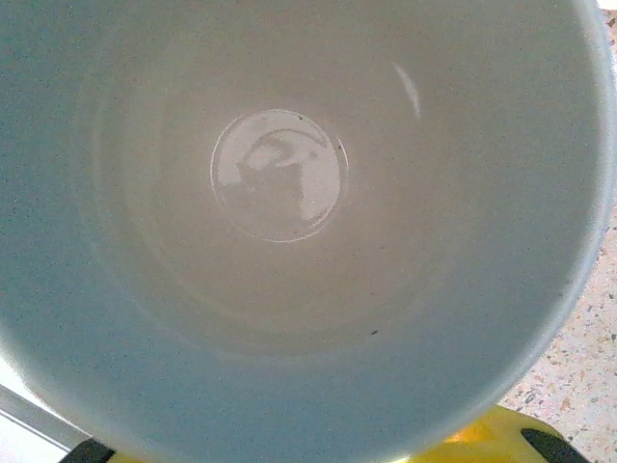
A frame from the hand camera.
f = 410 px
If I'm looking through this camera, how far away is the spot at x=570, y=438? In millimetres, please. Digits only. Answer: 170
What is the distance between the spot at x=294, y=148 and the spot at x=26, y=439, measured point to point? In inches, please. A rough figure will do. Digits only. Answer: 6
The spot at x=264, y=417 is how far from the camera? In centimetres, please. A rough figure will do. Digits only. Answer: 6
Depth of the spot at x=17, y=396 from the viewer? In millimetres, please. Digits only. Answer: 150
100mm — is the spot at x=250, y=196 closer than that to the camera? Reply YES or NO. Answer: NO
